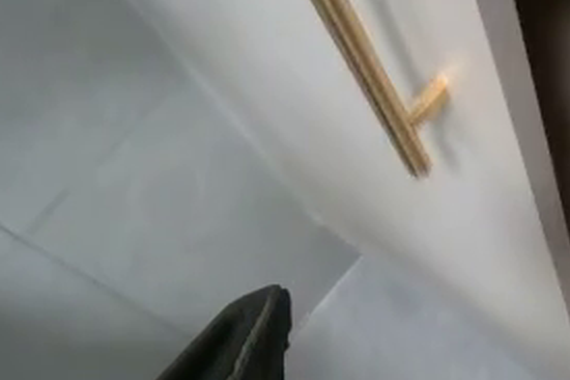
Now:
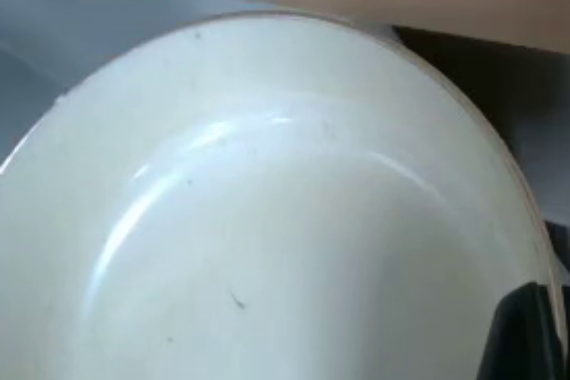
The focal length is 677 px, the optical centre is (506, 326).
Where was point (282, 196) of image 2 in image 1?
out of view
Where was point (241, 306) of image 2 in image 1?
out of view
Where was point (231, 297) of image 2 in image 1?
out of view
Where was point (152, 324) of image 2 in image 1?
out of view
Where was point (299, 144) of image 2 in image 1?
out of view
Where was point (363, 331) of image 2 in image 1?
out of view
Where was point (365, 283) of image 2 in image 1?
out of view
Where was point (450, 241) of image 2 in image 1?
out of view
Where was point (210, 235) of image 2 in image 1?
out of view
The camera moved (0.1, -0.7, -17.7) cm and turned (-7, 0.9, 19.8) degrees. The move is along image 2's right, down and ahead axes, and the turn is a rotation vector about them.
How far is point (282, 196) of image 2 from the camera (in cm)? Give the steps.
Match in image 1: out of view, so can't triangulate
Estimated depth ≈ 16.2 cm
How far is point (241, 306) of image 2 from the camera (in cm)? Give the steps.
Match in image 1: out of view, so can't triangulate
Estimated depth ≈ 16.6 cm
